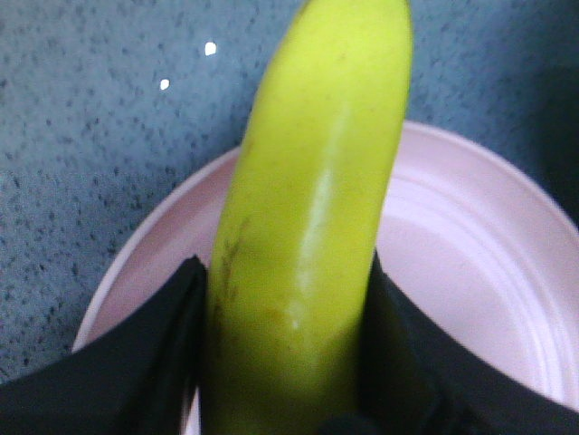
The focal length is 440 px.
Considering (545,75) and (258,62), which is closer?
(258,62)

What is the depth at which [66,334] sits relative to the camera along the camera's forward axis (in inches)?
6.16

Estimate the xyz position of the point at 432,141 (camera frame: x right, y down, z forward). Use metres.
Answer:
(0.055, -0.021, 0.170)

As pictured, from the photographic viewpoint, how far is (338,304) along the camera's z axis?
0.096 m

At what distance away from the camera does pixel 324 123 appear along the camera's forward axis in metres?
0.096

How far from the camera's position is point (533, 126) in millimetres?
208

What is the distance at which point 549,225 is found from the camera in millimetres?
172

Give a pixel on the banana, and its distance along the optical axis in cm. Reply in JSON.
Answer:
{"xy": [308, 227], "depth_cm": 9.4}

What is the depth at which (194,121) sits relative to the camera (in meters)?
0.181

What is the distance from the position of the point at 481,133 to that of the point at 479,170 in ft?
0.129

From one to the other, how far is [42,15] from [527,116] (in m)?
0.216

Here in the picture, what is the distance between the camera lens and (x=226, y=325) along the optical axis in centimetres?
9.6

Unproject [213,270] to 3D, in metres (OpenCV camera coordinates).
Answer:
(-0.018, 0.017, 0.103)

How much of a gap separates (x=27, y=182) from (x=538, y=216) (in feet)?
0.633

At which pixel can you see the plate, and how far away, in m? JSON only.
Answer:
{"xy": [470, 263], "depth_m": 0.183}

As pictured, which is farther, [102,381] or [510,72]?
[510,72]

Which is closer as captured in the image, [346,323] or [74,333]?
[346,323]

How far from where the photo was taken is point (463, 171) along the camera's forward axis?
174 mm

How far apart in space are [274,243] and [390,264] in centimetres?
9.9
